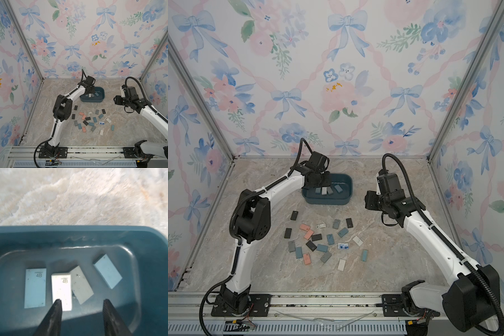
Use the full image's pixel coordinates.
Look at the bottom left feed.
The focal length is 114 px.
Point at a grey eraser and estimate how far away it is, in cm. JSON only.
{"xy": [81, 285], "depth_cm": 15.9}
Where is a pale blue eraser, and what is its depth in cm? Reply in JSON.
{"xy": [35, 288], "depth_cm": 14.2}
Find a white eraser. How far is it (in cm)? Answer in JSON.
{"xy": [62, 290], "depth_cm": 14.5}
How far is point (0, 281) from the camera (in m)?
0.140
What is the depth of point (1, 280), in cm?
14.0
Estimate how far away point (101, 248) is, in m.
0.180
